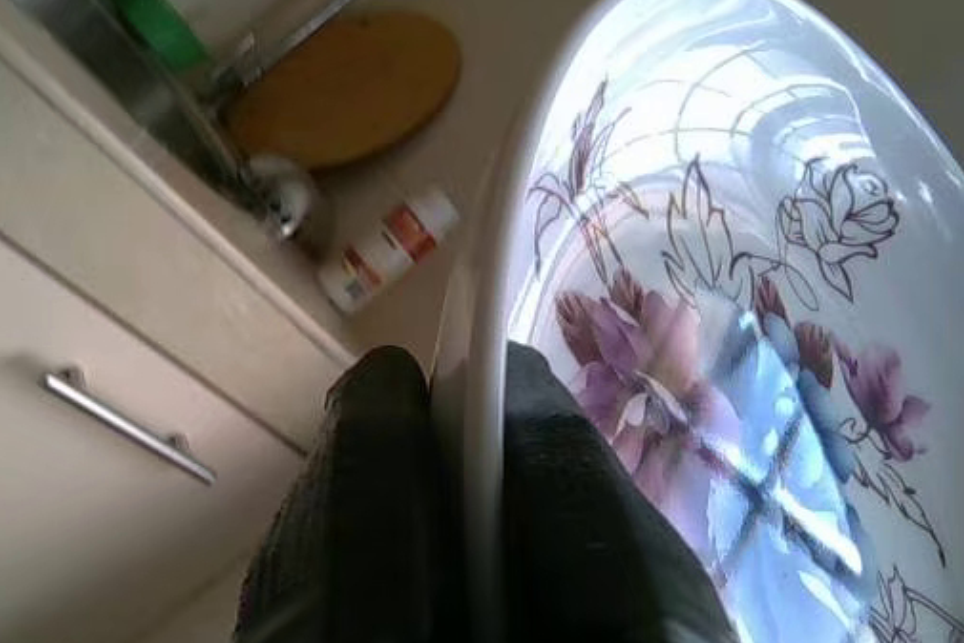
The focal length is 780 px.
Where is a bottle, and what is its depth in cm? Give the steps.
Location: (369, 264)
Endpoints: (374, 230), (406, 271)
Span in pixels = √((406 − 374)² + (271 − 230)²) = 52 px
Real span ≈ 4.6 cm
Depth = focal length × real span ÷ span in pixels = 780 × 4.6 ÷ 52 = 69.0 cm
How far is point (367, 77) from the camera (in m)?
0.912
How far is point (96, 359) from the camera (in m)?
0.478
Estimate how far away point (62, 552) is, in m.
0.562
